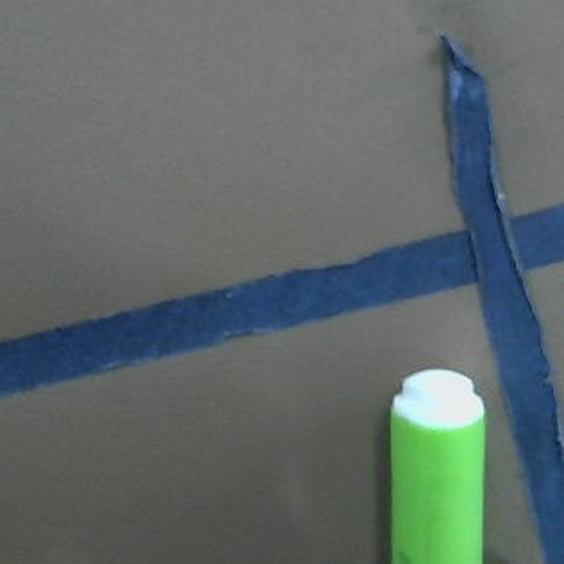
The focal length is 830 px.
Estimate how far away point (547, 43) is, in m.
0.147
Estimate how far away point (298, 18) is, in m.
0.148
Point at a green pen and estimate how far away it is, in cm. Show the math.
Position in the image: (438, 409)
Edge pixels: (393, 485), (482, 485)
Size in pixels = 482 − 393 = 89 px
Real size ≈ 1.5 cm
Distance = focal length × real size / size in pixels = 830 × 1.5 / 89 = 14.0 cm
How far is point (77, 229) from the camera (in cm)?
15.2
